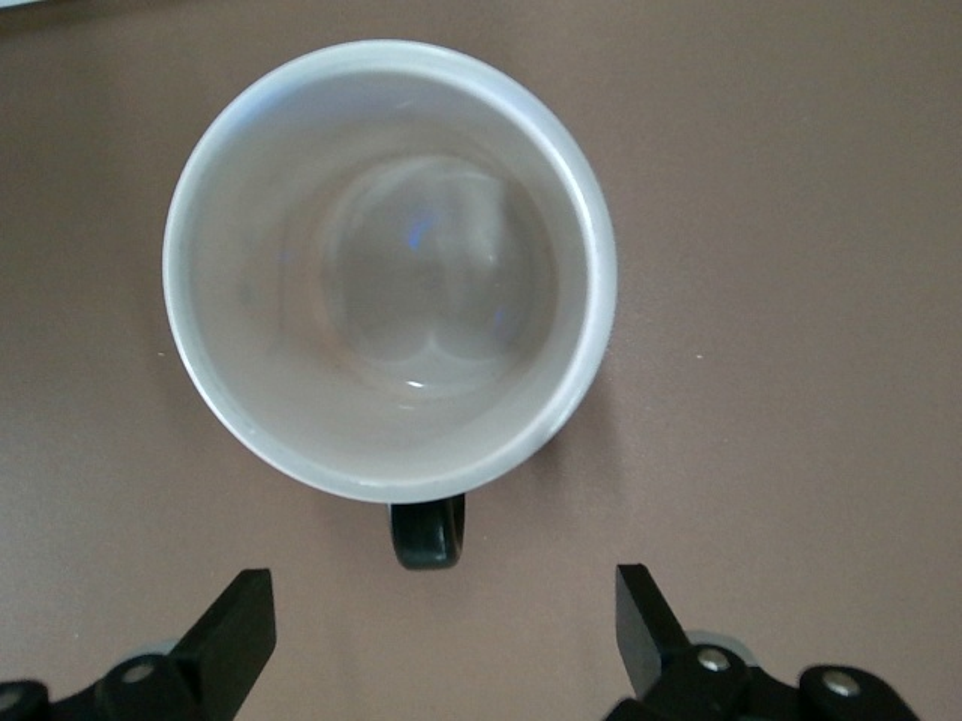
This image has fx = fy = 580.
left or right from the gripper to the cup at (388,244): Left
forward gap from the gripper tips along the gripper's axis to the cup: 52 mm
